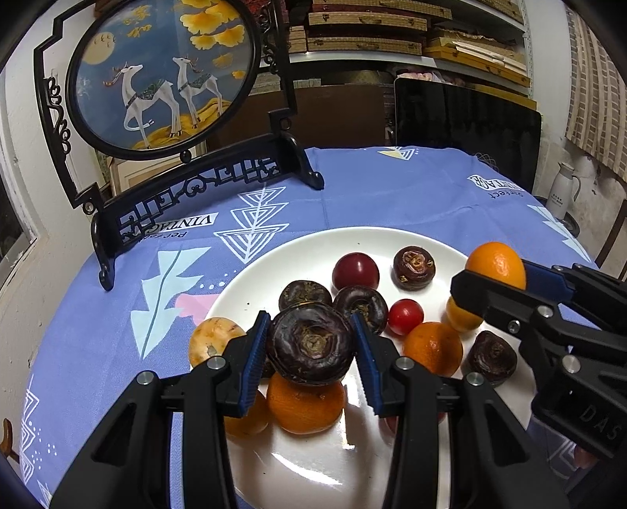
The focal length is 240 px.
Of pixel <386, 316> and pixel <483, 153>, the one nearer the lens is pixel <386, 316>.
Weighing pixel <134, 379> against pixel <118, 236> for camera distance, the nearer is pixel <134, 379>.
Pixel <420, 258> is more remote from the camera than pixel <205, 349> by 0.076 m.
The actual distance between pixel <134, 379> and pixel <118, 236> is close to 0.359 m.
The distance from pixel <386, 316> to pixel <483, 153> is 1.236 m.
